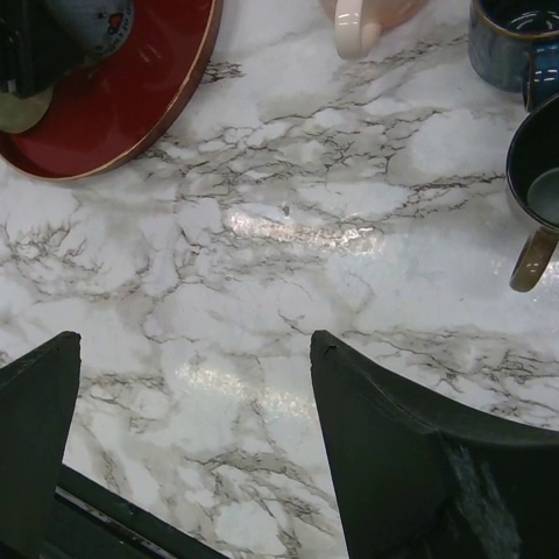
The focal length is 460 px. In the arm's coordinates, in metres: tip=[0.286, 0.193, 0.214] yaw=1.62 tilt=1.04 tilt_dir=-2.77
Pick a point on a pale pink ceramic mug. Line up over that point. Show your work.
Pale pink ceramic mug: pixel (361, 20)
Spot straight below the gripper: (338, 331)
Offset right in the image ≈ 0.038 m
Offset up in the image ≈ 0.171 m
Image right, in the arm's axes = (cos(yaw), sin(yaw)) = (cos(1.62), sin(1.62)) = (-0.049, 0.999)
Image up, in the arm's axes = (-sin(yaw), cos(yaw)) = (-0.999, -0.049)
Move = offset right · image right + offset up · image up = 0.038 · (-0.049, 0.999) + 0.171 · (-0.999, -0.049) = (-0.173, 0.030) m
New position = tip + move = (0.286, 0.193) + (-0.173, 0.030) = (0.113, 0.223) m
Distance to move = √((-0.173)² + 0.030²) = 0.176 m
Already lined up (within 0.02 m)? 0.176 ≥ 0.02, so no
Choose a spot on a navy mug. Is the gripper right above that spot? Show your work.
Navy mug: pixel (524, 41)
Spot straight below the gripper: (338, 331)
Offset right in the image ≈ 0.111 m
Offset up in the image ≈ 0.137 m
Image right, in the arm's axes = (cos(yaw), sin(yaw)) = (cos(1.62), sin(1.62)) = (-0.049, 0.999)
Image up, in the arm's axes = (-sin(yaw), cos(yaw)) = (-0.999, -0.049)
Move = offset right · image right + offset up · image up = 0.111 · (-0.049, 0.999) + 0.137 · (-0.999, -0.049) = (-0.142, 0.104) m
New position = tip + move = (0.286, 0.193) + (-0.142, 0.104) = (0.144, 0.297) m
Distance to move = √((-0.142)² + 0.104²) = 0.176 m
Lined up (within 0.02 m)? 0.176 ≥ 0.02, so no
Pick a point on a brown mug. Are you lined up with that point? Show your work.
Brown mug: pixel (544, 156)
Spot straight below the gripper: (338, 331)
Offset right in the image ≈ 0.123 m
Offset up in the image ≈ 0.094 m
Image right, in the arm's axes = (cos(yaw), sin(yaw)) = (cos(1.62), sin(1.62)) = (-0.049, 0.999)
Image up, in the arm's axes = (-sin(yaw), cos(yaw)) = (-0.999, -0.049)
Move = offset right · image right + offset up · image up = 0.123 · (-0.049, 0.999) + 0.094 · (-0.999, -0.049) = (-0.100, 0.118) m
New position = tip + move = (0.286, 0.193) + (-0.100, 0.118) = (0.186, 0.311) m
Distance to move = √((-0.100)² + 0.118²) = 0.155 m
Lined up (within 0.02 m)? 0.155 ≥ 0.02, so no
